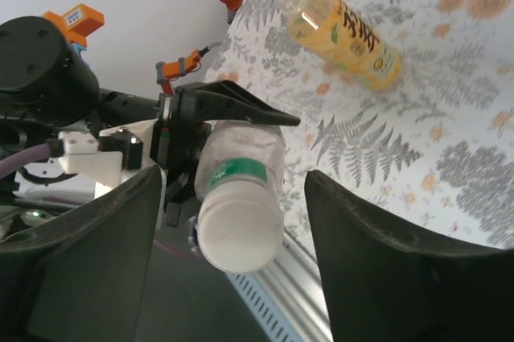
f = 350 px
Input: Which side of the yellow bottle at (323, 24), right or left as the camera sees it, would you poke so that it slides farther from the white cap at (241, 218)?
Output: Left.
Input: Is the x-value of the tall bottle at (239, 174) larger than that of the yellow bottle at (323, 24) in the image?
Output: No.
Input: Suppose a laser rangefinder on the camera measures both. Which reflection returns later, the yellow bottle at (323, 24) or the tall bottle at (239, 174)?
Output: The yellow bottle.
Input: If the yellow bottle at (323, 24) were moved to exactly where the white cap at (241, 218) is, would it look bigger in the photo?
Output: Yes.
